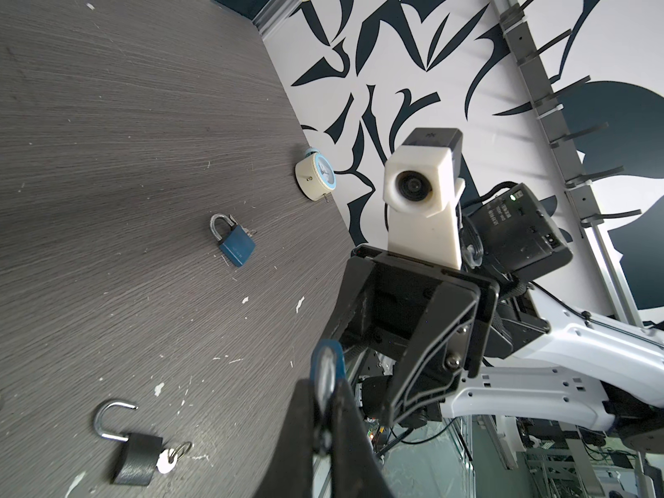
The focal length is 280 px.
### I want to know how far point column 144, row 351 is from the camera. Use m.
~0.261m

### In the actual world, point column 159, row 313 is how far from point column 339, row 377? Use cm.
~26.3cm

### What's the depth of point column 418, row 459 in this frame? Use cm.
~61.8cm

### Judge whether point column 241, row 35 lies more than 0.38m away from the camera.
yes

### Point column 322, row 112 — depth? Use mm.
~700mm

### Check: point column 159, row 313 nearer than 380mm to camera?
yes

